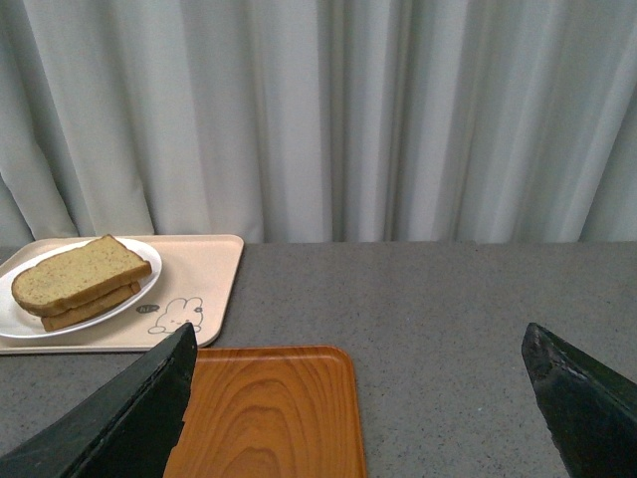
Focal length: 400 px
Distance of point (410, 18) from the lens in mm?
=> about 563 millimetres
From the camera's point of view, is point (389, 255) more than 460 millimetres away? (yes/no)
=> yes
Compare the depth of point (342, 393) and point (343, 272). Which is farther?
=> point (343, 272)
